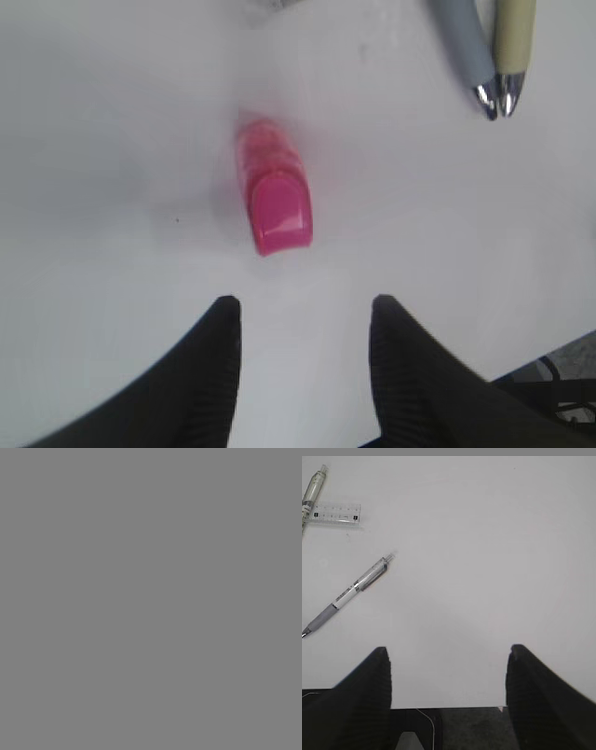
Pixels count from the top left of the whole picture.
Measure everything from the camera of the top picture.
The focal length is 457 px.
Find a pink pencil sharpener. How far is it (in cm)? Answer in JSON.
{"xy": [274, 200], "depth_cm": 12.9}
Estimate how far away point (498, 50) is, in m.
0.15
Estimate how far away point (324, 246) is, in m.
0.18
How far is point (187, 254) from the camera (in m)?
0.17
